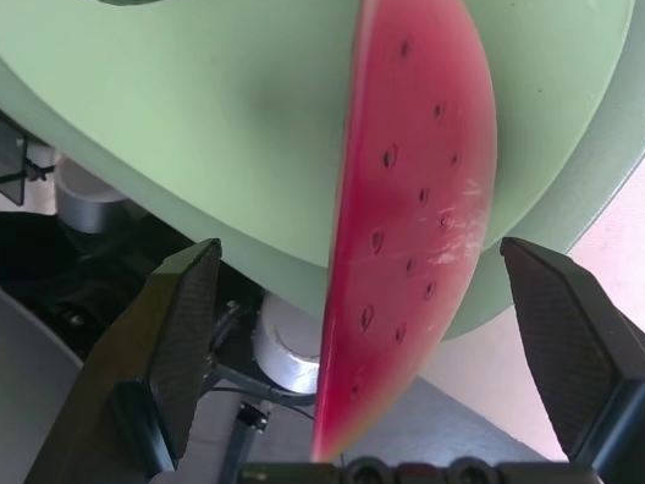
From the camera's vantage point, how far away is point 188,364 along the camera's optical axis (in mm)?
101

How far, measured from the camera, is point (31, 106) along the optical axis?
25.7cm

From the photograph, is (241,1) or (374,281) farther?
(241,1)

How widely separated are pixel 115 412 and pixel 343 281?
55mm

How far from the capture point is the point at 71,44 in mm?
227

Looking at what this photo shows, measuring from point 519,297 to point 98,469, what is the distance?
94 millimetres

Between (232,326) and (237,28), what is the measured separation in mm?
263

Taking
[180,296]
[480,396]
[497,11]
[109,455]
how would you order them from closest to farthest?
[109,455] → [180,296] → [497,11] → [480,396]

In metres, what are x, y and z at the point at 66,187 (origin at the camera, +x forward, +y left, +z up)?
(0.370, 0.199, 0.042)

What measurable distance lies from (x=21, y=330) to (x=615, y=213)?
290 millimetres

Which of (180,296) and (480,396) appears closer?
(180,296)

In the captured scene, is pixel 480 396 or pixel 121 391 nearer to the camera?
pixel 121 391

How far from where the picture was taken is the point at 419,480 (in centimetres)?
6.2

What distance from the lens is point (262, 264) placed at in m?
0.22

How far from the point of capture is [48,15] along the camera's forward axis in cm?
22.8

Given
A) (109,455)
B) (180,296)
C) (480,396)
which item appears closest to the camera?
(109,455)

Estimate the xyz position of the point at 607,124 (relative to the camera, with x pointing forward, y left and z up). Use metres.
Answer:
(0.139, -0.084, 0.035)

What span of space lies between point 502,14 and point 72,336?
28.1 centimetres

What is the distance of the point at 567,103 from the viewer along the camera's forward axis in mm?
142

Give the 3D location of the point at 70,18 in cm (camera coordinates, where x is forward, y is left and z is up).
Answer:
(22.2, 12.0, 10.6)

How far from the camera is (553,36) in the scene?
0.448 ft

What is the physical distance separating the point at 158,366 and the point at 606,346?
77 mm

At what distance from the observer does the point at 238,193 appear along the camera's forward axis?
212 millimetres
